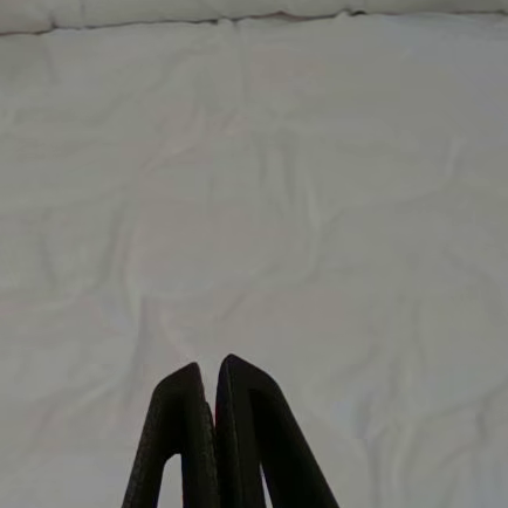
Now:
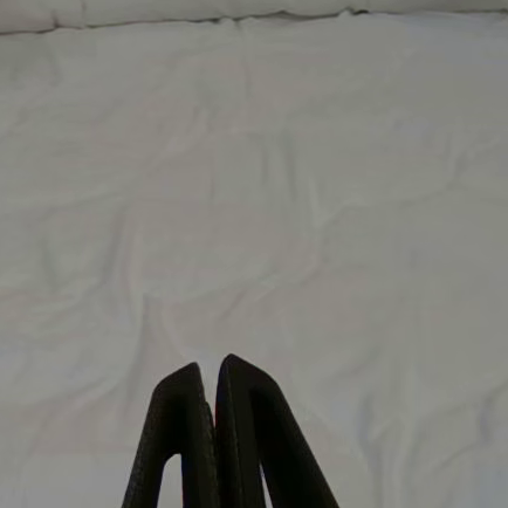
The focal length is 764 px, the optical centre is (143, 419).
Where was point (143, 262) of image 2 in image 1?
[141, 262]
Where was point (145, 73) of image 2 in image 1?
[143, 73]
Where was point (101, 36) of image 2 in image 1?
[99, 37]
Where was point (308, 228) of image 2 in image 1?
[306, 228]
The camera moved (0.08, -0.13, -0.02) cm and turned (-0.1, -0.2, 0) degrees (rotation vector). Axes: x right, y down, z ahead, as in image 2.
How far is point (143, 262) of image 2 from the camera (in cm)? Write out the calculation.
Match in image 1: (141, 262)
Lens distortion: small
Without the rotation = (141, 262) rotated by (0.1, 0.2, 0) degrees = (144, 261)
Disparity in x = 144 - 143 = 1 px, too small to triangulate
Depth ≈ 62.8 cm
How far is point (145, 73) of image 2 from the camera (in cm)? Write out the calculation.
Match in image 1: (143, 73)
Lens distortion: small
Without the rotation = (143, 73) rotated by (0.1, 0.2, 0) degrees = (146, 71)
Disparity in y = 71 - 73 = -2 px, too small to triangulate
Depth ≈ 95.5 cm
